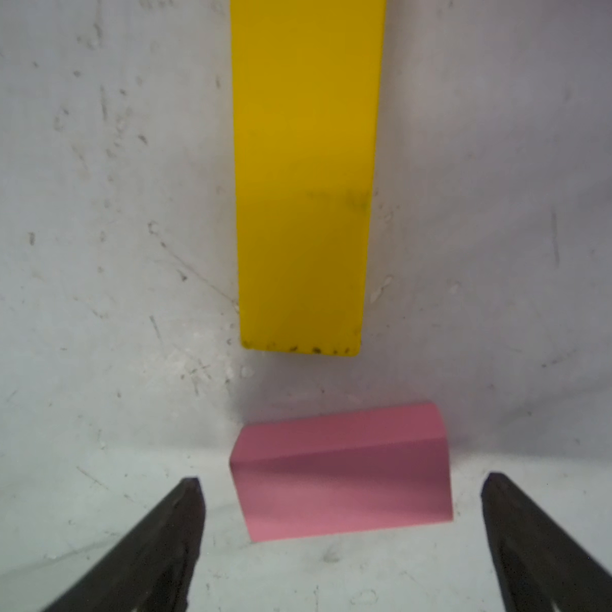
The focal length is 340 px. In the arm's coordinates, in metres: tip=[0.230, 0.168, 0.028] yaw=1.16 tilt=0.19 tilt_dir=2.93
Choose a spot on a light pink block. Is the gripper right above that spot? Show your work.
Light pink block: at (357, 470)
Spot straight below the gripper: (341, 487)
Gap right in the picture ≈ 0.004 m
Gap up in the picture ≈ 0.006 m
Picture right, in the arm's axes = (cos(yaw), sin(yaw)) = (cos(1.16), sin(1.16)) = (0.399, 0.917)
Picture up, in the arm's axes = (-sin(yaw), cos(yaw)) = (-0.917, 0.399)
Move = gap right * picture right + gap up * picture up = 0.004 * (0.399, 0.917) + 0.006 * (-0.917, 0.399) = (-0.004, 0.006) m
Goal = tip + move = (0.230, 0.168) + (-0.004, 0.006) = (0.226, 0.174) m
Distance to move = sqrt((-0.004)^2 + 0.006^2) = 0.007 m
Lined up (within 0.02 m)? 0.007 < 0.02, so yes
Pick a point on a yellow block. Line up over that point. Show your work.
Yellow block: at (306, 47)
Spot straight below the gripper: (341, 487)
Gap right in the picture ≈ -0.008 m
Gap up in the picture ≈ 0.100 m
Picture right, in the arm's axes = (cos(yaw), sin(yaw)) = (cos(1.16), sin(1.16)) = (0.399, 0.917)
Picture up, in the arm's axes = (-sin(yaw), cos(yaw)) = (-0.917, 0.399)
Move = gap right * picture right + gap up * picture up = -0.008 * (0.399, 0.917) + 0.100 * (-0.917, 0.399) = (-0.095, 0.033) m
Goal = tip + move = (0.230, 0.168) + (-0.095, 0.033) = (0.135, 0.201) m
Distance to move = sqrt((-0.095)^2 + 0.033^2) = 0.101 m
Lined up already (within 0.02 m)? 0.101 >= 0.02, so no
